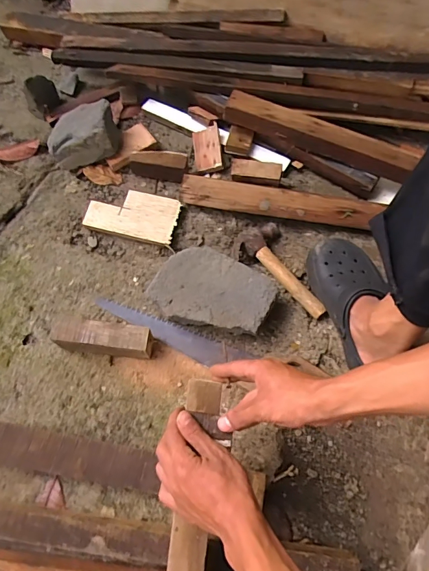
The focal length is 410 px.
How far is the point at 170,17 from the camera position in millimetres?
888

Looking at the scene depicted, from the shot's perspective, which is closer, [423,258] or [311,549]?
[423,258]

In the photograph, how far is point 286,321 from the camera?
0.72 meters

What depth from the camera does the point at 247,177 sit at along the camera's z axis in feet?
2.57

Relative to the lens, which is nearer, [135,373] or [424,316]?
[424,316]

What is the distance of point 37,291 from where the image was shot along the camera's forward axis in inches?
29.38

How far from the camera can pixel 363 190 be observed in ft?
2.67

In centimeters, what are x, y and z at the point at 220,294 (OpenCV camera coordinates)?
(0.9, 1.4, 66.8)

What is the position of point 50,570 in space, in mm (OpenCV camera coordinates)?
(-205, 355, 506)

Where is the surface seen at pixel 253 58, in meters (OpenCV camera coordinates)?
(0.081, -0.471, 0.841)

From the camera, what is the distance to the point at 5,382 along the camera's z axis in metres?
0.68

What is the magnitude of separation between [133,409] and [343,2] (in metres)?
0.92

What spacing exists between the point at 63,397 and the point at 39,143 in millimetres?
539

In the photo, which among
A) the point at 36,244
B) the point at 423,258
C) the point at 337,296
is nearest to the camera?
the point at 423,258

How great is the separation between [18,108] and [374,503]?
3.438 feet

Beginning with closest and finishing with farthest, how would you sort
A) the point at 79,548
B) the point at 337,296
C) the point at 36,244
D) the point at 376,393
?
the point at 376,393
the point at 79,548
the point at 337,296
the point at 36,244

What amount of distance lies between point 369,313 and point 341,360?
0.433 ft

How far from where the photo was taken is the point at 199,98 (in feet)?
2.81

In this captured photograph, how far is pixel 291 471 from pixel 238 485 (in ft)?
0.92

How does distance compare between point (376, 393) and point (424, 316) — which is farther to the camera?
point (424, 316)

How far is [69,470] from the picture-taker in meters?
0.59

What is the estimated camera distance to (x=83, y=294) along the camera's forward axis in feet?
2.44

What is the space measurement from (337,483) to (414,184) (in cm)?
46.3
